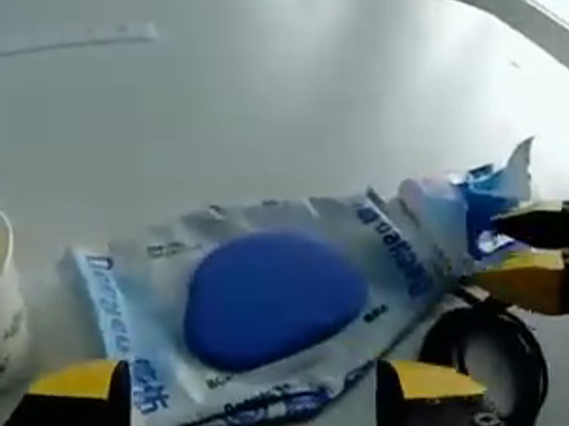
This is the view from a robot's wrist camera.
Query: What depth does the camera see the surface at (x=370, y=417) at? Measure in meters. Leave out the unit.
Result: 0.185
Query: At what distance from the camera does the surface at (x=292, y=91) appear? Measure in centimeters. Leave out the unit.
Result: 36.2
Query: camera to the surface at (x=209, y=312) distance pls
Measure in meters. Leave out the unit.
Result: 0.201
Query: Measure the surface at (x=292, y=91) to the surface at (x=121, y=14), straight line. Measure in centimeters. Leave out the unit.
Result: 27.3
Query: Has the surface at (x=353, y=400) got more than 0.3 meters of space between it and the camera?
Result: no
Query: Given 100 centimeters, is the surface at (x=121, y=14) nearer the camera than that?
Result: yes
